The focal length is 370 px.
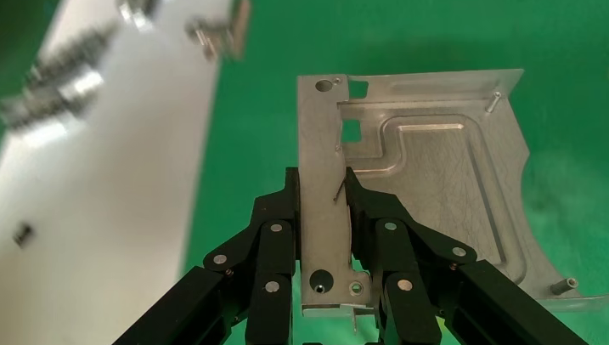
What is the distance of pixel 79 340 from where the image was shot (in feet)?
1.162

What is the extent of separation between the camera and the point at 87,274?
0.381m

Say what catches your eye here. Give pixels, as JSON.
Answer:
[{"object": "plate", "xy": [437, 177]}]

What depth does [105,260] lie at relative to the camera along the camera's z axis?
0.381 metres

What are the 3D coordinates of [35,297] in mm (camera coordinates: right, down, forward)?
(-292, 136, 390)

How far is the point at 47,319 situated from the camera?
14.71 inches

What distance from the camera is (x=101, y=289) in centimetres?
36.9

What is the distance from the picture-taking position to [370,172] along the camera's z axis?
187mm

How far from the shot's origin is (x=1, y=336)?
38.3 cm

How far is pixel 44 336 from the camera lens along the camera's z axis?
1.205 ft
